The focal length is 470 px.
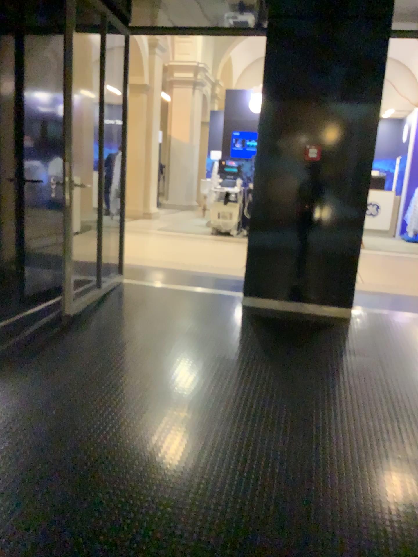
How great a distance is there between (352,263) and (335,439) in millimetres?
2190

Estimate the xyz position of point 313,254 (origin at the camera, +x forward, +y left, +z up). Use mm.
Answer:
(4348, -978, 165)

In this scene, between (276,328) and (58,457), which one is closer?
(58,457)

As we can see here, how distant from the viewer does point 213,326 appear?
3898mm

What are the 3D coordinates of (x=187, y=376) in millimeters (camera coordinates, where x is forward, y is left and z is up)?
(3033, 136, -674)

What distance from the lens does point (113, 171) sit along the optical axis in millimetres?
4805

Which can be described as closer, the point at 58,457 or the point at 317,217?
the point at 58,457

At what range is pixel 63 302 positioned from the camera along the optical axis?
3.84 metres

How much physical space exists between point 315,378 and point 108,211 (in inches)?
109

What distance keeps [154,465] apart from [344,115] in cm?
326

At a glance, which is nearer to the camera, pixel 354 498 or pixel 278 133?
pixel 354 498

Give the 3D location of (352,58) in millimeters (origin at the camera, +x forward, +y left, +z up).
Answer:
(3844, -1187, 1755)

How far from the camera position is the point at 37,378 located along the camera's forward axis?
2.91 m

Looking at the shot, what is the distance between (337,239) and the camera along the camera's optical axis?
4230 mm

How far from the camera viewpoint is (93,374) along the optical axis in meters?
3.01

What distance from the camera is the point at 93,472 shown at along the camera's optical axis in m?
2.12

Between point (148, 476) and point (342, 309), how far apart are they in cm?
278

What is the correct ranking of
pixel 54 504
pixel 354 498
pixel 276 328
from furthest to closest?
pixel 276 328 > pixel 354 498 > pixel 54 504

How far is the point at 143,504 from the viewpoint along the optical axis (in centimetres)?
195

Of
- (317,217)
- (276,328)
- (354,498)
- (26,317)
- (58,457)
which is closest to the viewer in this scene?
(354,498)

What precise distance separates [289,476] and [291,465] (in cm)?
8

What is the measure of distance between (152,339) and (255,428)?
50.9 inches

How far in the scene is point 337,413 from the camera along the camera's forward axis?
2.72 metres
